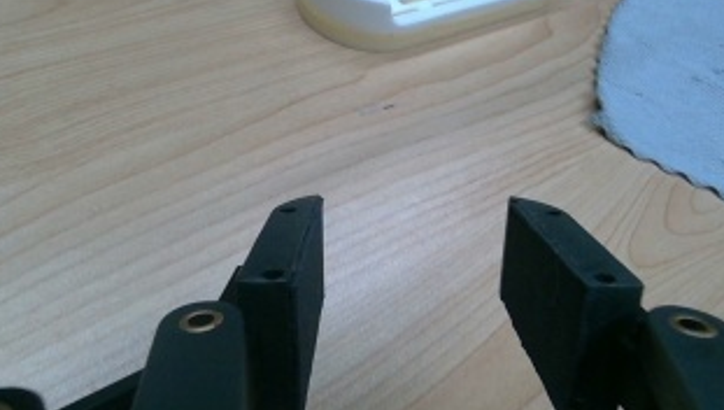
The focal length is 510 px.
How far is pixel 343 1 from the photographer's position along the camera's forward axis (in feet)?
0.72

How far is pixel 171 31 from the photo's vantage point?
0.22m

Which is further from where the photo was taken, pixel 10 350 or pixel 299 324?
pixel 10 350

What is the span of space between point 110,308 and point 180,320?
8.4 centimetres

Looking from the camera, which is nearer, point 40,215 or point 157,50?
point 40,215

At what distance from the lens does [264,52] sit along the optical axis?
22.0 centimetres

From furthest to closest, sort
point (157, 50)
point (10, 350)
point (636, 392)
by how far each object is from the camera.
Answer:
point (157, 50) → point (10, 350) → point (636, 392)

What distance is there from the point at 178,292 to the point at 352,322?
0.05m

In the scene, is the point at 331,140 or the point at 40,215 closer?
the point at 40,215

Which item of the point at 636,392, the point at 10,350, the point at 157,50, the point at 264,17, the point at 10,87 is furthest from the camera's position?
the point at 264,17

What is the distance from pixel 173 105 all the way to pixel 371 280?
0.328ft

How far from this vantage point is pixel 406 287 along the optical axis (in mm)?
161

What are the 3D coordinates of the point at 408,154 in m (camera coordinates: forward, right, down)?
(0.199, 0.018, -0.020)

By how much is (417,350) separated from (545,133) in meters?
0.13

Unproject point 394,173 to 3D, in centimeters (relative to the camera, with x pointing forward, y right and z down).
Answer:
(19.1, 1.2, -1.2)

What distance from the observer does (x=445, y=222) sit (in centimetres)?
18.1

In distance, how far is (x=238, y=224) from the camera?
0.16 meters

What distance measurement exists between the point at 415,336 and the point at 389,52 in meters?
0.14

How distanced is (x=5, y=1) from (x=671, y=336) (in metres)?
0.26

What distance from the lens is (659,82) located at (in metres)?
0.27

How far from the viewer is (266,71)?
8.37 inches

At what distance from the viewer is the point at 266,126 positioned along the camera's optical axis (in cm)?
19.2

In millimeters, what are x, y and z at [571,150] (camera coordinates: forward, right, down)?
(221, 92, -24)
